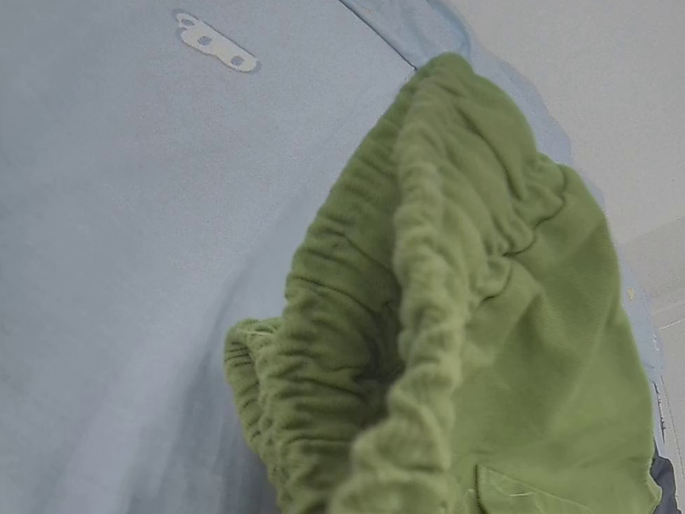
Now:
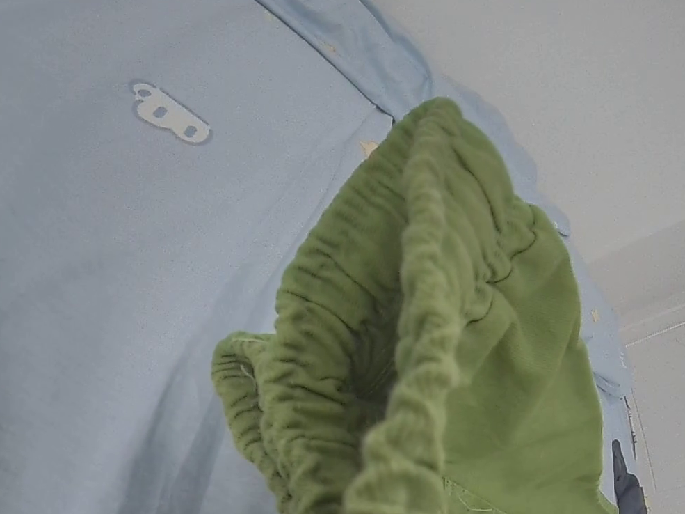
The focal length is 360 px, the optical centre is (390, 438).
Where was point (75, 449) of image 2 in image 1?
[100, 371]
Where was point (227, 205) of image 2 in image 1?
[282, 130]
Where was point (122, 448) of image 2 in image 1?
[161, 373]
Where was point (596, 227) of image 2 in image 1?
[625, 208]
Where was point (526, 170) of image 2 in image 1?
[562, 142]
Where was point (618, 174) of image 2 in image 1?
[648, 154]
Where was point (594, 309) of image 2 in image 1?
[631, 287]
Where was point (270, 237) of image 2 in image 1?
[328, 168]
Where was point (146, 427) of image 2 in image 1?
[192, 350]
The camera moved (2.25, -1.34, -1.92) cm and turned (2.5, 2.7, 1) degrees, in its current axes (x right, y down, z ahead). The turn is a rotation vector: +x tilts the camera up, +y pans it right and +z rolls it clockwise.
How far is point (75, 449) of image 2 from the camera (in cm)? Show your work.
In image 1: (100, 371)
Lens distortion: too large to triangulate
Depth by eye ≈ 7.9 cm
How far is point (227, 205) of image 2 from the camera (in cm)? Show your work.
In image 1: (282, 130)
Lens distortion: too large to triangulate
Depth by eye ≈ 13.9 cm
